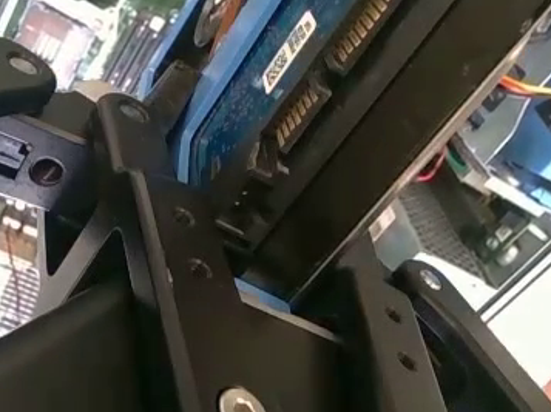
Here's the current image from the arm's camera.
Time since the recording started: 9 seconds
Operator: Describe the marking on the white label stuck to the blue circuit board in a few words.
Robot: a black barcode-like print
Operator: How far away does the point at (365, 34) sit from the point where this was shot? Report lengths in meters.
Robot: about 0.089 m
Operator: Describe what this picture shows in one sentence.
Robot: A black gripper is close to a blue circuit board with connectors in a dark frame, with other electronic parts and wires in the background.
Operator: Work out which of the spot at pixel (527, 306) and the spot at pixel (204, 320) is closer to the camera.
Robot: the spot at pixel (204, 320)
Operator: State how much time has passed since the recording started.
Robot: 9 seconds
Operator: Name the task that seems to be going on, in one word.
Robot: disassembly
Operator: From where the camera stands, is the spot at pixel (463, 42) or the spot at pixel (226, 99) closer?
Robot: the spot at pixel (463, 42)
